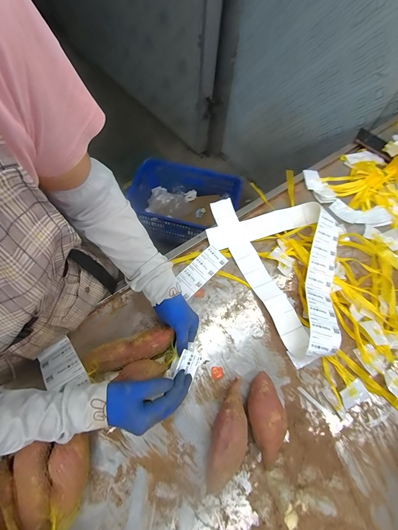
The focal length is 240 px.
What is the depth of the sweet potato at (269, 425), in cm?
43.4
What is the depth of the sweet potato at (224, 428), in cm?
42.0
